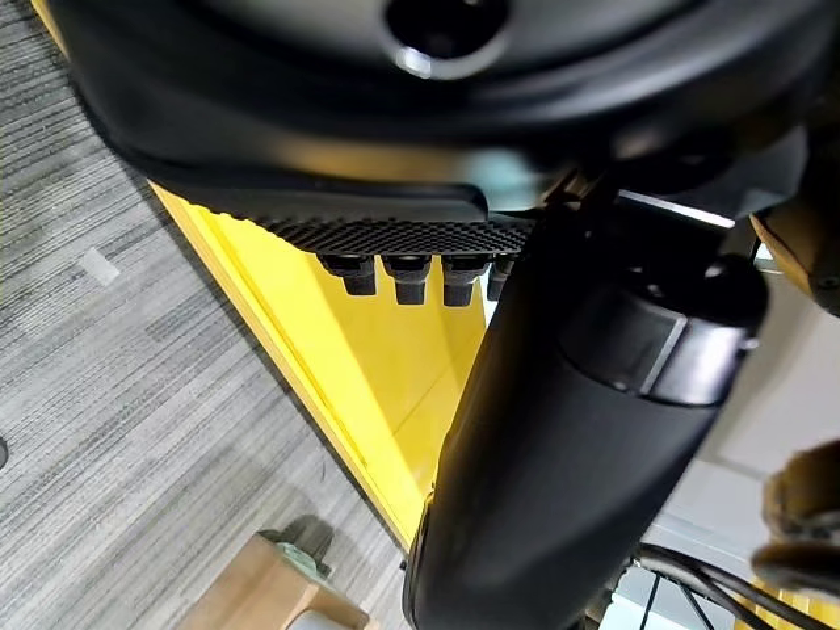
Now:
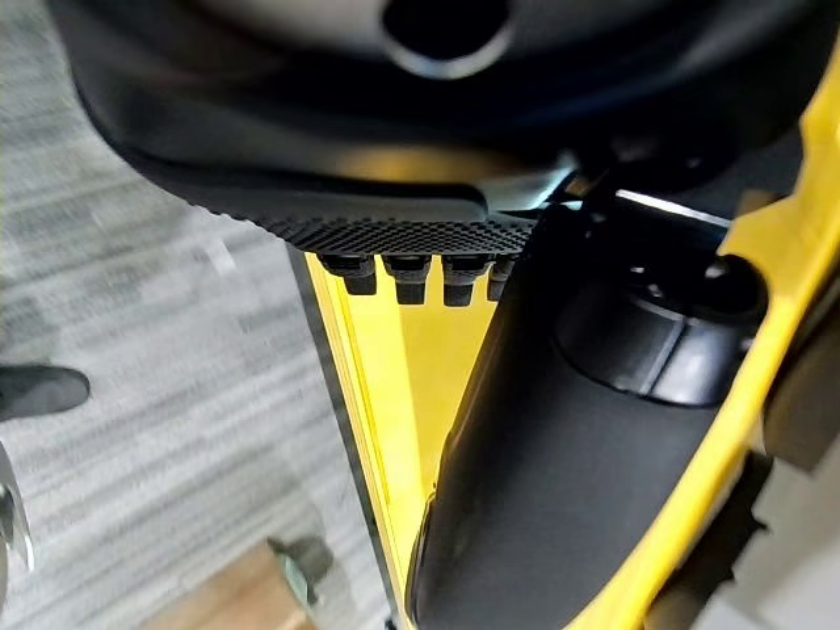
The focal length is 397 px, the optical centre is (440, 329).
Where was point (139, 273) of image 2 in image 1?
[13, 309]
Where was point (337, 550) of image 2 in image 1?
[334, 520]
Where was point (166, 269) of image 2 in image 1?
[42, 297]
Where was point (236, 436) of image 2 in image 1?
[190, 447]
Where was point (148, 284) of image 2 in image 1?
[28, 317]
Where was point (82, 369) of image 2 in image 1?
out of view
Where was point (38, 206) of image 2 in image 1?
out of view
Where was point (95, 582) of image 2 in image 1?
[93, 627]
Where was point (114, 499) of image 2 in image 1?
[81, 545]
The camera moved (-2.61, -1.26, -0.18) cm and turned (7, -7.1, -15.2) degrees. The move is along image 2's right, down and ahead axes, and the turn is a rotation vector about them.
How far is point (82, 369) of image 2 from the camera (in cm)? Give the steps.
Same point in image 1: out of view, so can't triangulate
Estimated depth ≈ 47.2 cm
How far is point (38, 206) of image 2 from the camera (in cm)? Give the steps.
Same point in image 1: out of view, so can't triangulate
Estimated depth ≈ 39.1 cm
